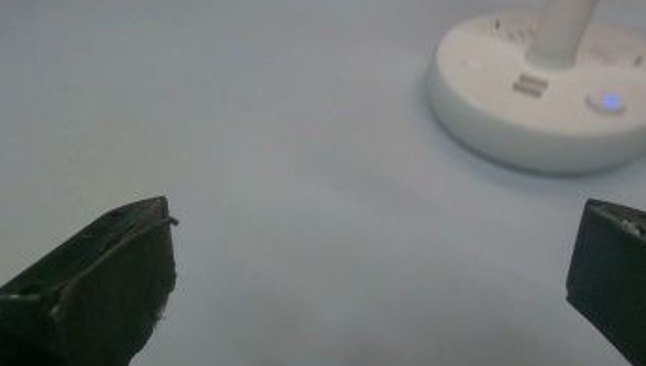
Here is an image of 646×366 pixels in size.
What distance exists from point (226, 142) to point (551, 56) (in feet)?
0.566

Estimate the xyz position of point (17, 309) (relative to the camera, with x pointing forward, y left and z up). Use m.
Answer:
(0.055, 0.041, -0.017)

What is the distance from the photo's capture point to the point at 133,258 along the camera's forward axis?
2.85 inches

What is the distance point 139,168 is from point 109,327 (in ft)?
0.550

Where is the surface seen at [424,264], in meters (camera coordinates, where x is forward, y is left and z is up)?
(0.168, -0.042, -0.034)

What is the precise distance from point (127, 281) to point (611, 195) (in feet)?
0.667

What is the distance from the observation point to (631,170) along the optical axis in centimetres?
19.4

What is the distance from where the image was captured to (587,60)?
0.203 meters

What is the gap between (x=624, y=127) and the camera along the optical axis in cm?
17.3

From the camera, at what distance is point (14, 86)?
281 millimetres

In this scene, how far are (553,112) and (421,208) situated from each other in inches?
2.86

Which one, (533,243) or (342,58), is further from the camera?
(342,58)

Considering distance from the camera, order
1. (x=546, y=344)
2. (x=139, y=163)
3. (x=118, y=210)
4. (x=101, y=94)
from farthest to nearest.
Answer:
(x=101, y=94), (x=139, y=163), (x=546, y=344), (x=118, y=210)

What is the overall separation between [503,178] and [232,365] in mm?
147

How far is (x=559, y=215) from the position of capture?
17.9cm

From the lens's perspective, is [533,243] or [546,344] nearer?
[546,344]

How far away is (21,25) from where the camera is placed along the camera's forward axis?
0.344 meters

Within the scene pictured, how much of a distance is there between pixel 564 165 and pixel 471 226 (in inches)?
2.07

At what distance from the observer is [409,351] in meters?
0.145

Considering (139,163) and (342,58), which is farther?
(342,58)

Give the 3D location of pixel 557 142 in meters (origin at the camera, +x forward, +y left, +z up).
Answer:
(0.177, -0.103, 0.018)

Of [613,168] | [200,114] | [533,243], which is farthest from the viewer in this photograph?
[200,114]

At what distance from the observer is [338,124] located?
0.231m
